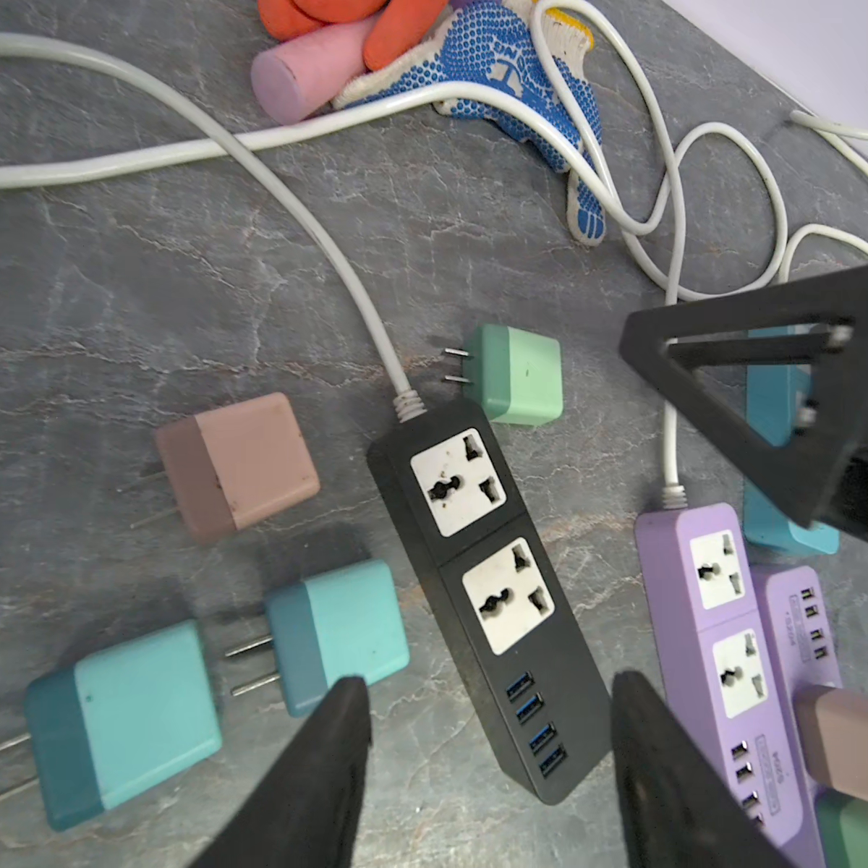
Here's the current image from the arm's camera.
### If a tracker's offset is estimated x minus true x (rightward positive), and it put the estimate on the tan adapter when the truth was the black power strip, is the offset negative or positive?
negative

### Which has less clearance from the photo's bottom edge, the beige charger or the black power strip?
the beige charger

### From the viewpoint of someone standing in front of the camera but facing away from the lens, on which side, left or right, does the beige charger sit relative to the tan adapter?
right

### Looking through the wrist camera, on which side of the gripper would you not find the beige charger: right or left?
left

